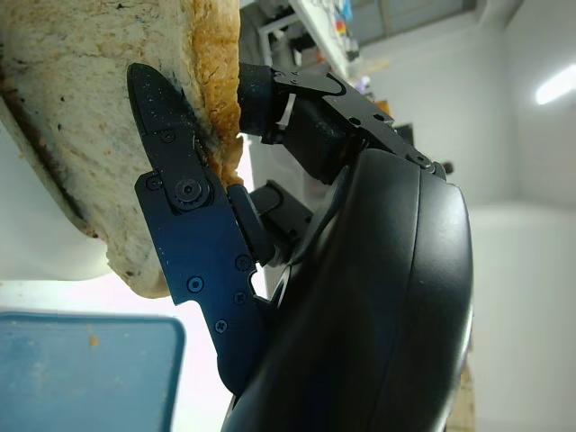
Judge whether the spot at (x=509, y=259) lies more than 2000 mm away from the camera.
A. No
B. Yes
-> B
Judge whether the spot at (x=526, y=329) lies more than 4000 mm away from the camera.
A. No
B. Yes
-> A
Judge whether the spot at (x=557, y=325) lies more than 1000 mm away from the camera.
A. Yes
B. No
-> A
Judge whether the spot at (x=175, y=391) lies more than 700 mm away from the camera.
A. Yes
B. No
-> B
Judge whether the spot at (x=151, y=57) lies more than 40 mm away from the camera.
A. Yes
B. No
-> A
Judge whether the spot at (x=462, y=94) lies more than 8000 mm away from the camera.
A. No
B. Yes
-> A
